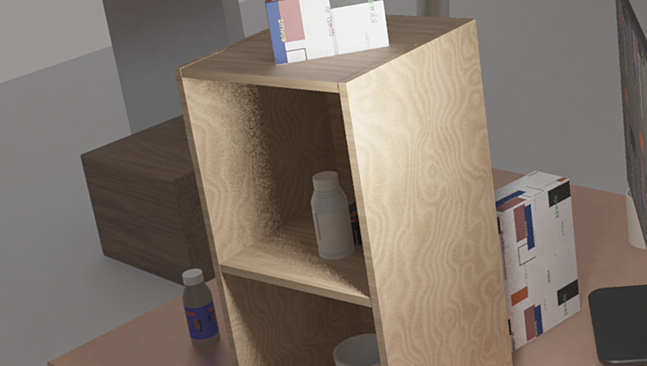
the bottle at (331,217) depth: 1.4 m
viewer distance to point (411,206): 1.4 m
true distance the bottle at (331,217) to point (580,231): 0.7 m
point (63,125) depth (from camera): 5.5 m
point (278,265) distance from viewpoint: 1.5 m
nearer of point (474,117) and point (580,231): point (474,117)
